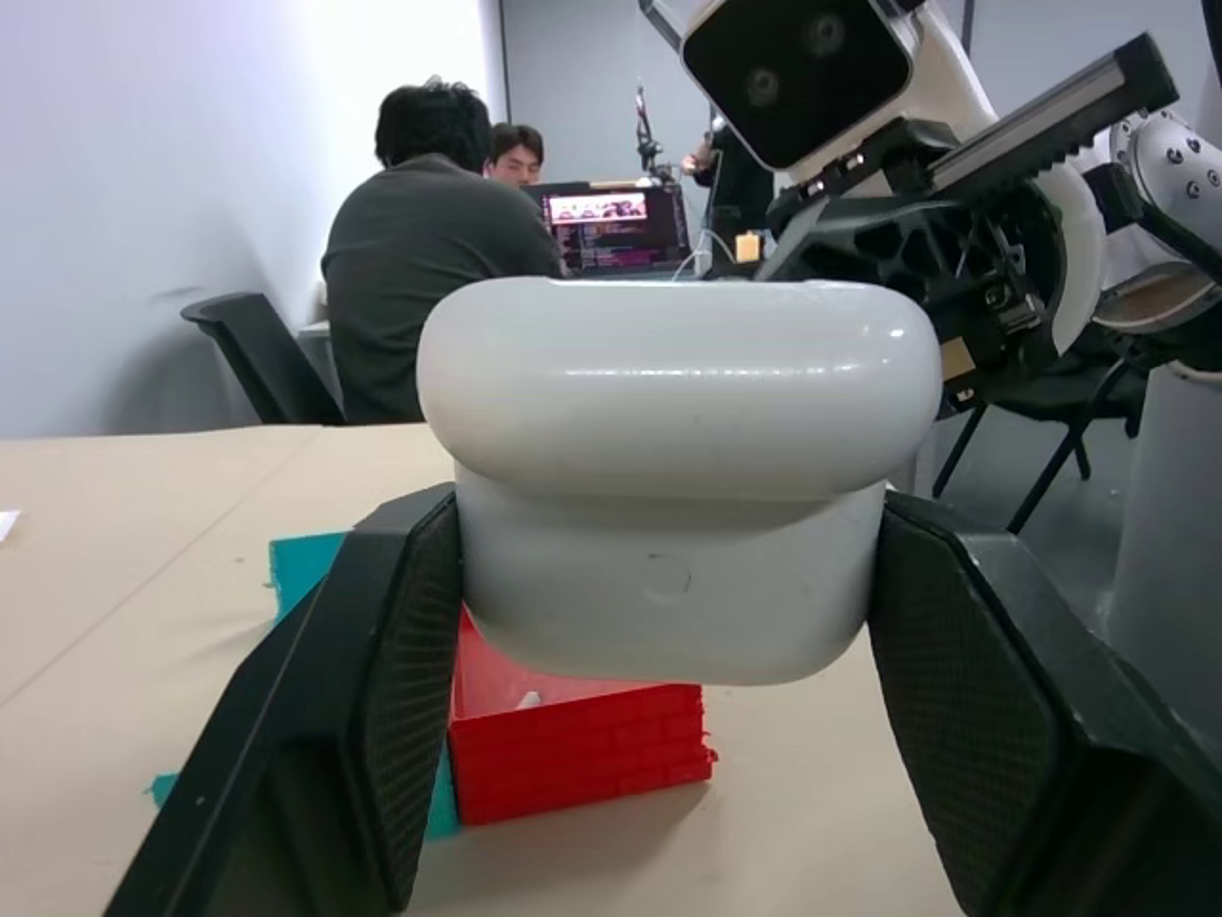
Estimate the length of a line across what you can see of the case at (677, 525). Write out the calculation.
Physical size: about 4.8 cm
Edge pixels: (676, 680), (681, 283)
Apparent size = sqrt((681 - 676)^2 + (680 - 283)^2) = 397 px
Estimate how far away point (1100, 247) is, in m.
0.15
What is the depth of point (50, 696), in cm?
37.5
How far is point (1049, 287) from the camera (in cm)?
15.2
